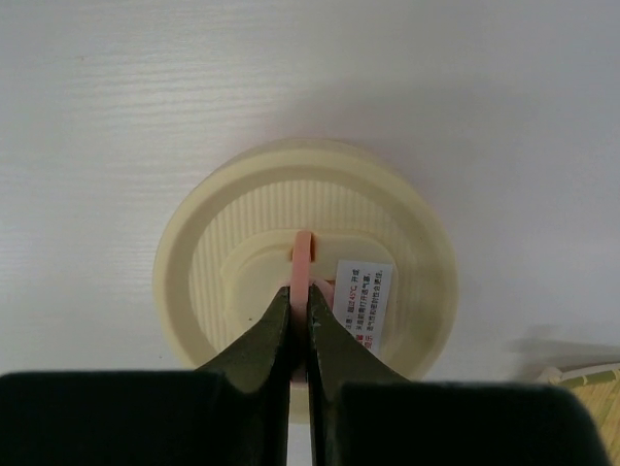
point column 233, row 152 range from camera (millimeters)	200
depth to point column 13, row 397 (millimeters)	33
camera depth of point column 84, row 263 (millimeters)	214
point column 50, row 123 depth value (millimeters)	194
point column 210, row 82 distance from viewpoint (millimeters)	191
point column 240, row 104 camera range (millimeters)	194
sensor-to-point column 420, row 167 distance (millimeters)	204
